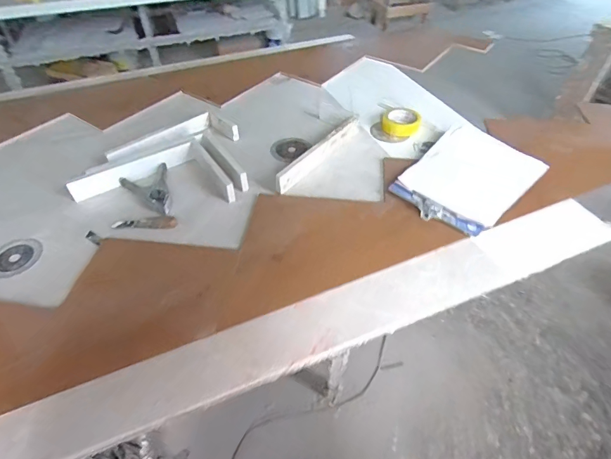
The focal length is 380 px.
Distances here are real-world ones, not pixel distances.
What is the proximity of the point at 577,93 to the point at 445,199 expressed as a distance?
1.97 metres

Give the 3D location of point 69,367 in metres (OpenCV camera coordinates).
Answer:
(-0.377, 0.220, 0.606)

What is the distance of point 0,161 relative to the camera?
0.88 metres

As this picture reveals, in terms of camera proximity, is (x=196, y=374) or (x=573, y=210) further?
(x=573, y=210)

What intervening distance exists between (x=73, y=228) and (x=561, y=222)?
100.6 centimetres

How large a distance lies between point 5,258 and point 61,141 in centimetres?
42.2

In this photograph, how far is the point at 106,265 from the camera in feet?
2.24

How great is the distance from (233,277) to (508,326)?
1416mm

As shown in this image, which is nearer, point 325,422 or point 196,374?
point 196,374

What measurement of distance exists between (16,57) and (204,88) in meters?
1.59

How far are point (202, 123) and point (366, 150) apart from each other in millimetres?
438

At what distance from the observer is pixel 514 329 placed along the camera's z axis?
161.8 cm

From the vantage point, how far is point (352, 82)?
123.3 centimetres

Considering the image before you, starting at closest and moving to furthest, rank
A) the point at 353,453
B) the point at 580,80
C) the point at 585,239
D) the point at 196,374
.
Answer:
the point at 196,374 → the point at 585,239 → the point at 353,453 → the point at 580,80

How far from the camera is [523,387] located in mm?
1418

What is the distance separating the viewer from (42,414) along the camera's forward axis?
53.8 cm

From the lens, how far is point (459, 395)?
1.41m

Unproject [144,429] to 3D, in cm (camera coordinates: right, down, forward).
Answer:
(-23.3, 28.9, 54.7)

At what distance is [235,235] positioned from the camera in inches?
33.74

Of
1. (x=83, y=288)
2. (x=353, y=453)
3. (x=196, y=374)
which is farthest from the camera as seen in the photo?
(x=353, y=453)

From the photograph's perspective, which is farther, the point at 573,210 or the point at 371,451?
the point at 371,451

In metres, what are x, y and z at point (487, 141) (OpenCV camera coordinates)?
(0.449, -0.216, 0.934)

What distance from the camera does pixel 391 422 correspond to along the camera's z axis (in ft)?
4.37
